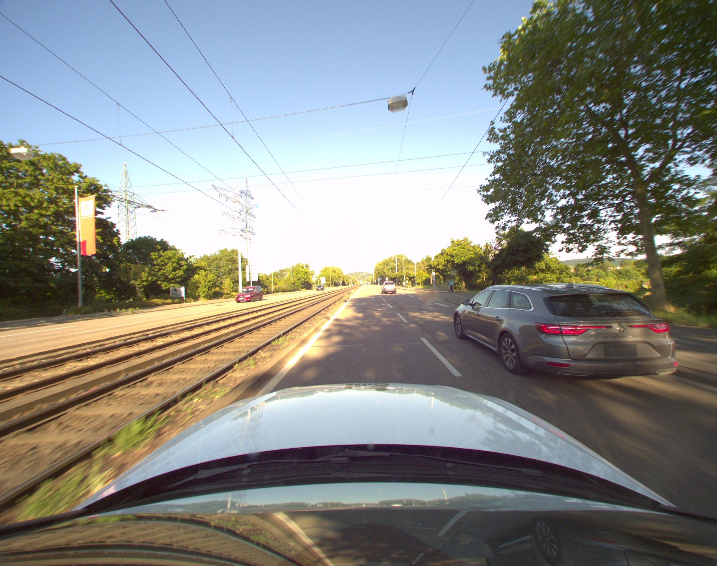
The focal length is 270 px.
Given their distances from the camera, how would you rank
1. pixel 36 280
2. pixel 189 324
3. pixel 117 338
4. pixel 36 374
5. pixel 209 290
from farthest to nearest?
pixel 209 290
pixel 36 280
pixel 189 324
pixel 117 338
pixel 36 374

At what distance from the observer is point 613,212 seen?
1091 cm

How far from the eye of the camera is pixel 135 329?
11.7 meters

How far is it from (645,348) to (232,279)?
60192 mm

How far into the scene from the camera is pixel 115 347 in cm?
827

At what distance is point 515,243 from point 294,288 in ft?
227

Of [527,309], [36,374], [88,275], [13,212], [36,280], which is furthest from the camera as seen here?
[88,275]

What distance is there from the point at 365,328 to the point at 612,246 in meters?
10.4

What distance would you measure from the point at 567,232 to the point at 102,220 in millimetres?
39435

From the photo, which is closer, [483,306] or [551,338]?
[551,338]

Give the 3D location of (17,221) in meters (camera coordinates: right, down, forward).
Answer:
(-29.65, -5.09, 22.99)

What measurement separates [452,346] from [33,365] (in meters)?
9.96

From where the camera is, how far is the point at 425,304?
58.4 feet

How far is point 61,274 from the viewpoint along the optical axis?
933 inches

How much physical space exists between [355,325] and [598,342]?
746cm

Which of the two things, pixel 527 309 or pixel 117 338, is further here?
pixel 117 338

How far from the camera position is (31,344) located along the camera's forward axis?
924cm

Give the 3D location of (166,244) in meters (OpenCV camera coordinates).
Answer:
(-27.00, -5.01, 36.82)

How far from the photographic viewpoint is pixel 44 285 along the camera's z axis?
852 inches

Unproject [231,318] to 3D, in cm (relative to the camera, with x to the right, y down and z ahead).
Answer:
(-708, 196, 1439)

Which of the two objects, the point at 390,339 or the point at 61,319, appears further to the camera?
the point at 61,319

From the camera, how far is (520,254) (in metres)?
17.9

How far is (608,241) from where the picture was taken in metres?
10.7
